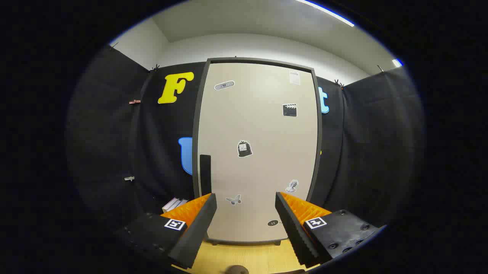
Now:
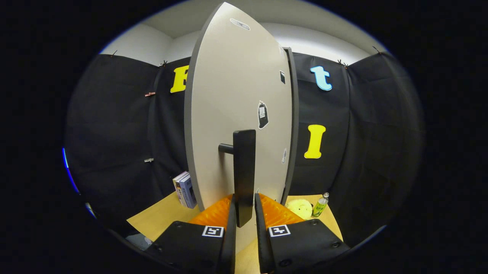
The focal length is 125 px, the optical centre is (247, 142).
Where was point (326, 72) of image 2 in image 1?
[325, 94]
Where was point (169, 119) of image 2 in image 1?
[153, 134]
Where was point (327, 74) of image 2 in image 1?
[325, 96]
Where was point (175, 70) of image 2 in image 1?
[166, 77]
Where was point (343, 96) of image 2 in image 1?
[337, 119]
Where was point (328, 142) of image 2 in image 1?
[322, 166]
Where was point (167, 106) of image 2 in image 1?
[152, 118]
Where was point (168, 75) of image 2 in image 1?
[157, 82]
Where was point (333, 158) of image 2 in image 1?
[325, 180]
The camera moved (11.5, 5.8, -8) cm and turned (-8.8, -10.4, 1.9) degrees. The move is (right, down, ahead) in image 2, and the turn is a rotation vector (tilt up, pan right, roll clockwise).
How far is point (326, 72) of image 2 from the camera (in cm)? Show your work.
Same point in image 1: (325, 94)
Lens distortion: too large to triangulate
Estimated depth ≈ 71.7 cm
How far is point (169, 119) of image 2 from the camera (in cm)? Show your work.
Same point in image 1: (153, 134)
Lens distortion: too large to triangulate
Estimated depth ≈ 92.0 cm
